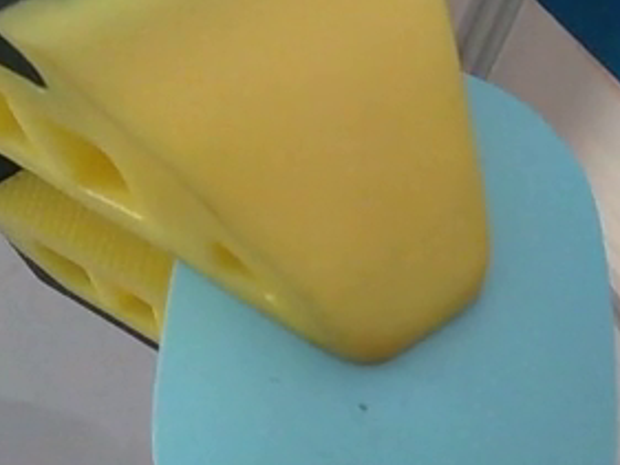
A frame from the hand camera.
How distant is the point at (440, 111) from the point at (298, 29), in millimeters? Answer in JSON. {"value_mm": 13}
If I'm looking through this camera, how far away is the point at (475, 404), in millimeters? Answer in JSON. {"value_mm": 71}
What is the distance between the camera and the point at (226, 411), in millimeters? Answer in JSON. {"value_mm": 72}
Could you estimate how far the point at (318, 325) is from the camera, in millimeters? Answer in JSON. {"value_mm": 69}
